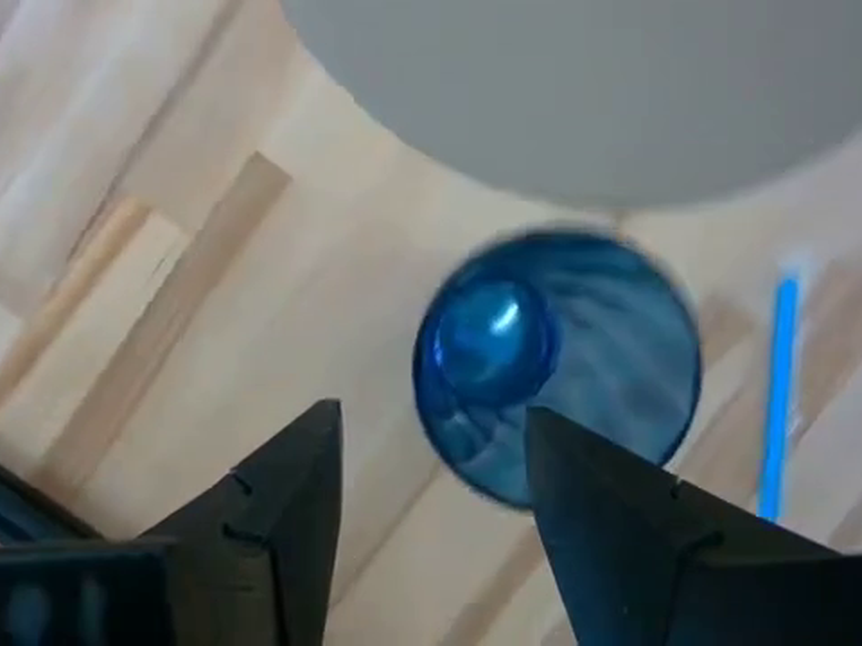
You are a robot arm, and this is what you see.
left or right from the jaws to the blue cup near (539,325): Right
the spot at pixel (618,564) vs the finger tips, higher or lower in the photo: Lower
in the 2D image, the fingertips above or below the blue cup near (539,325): Below
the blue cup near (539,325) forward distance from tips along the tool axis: 6 in
